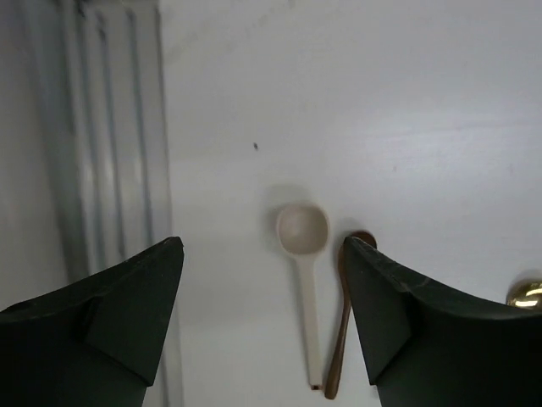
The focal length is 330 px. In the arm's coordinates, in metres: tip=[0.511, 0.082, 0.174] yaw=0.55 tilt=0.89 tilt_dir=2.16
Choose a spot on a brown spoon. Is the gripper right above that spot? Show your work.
Brown spoon: pixel (334, 376)
Where the gripper would land: (276, 225)
Offset right in the image: about 0.053 m
Offset up in the image: about -0.140 m
Image right, in the arm's axes = (cos(yaw), sin(yaw)) = (cos(0.55), sin(0.55)) = (0.853, 0.523)
Image up, in the arm's axes = (-sin(yaw), cos(yaw)) = (-0.523, 0.853)
Move = offset right * image right + offset up * image up = 0.053 * (0.853, 0.523) + (-0.140) * (-0.523, 0.853) = (0.118, -0.092) m
New position = tip + move = (0.511, 0.082) + (0.118, -0.092) = (0.629, -0.010) m
Distance to move = sqrt(0.118^2 + (-0.092)^2) = 0.150 m
Lined up (within 0.02 m)? 0.150 >= 0.02, so no
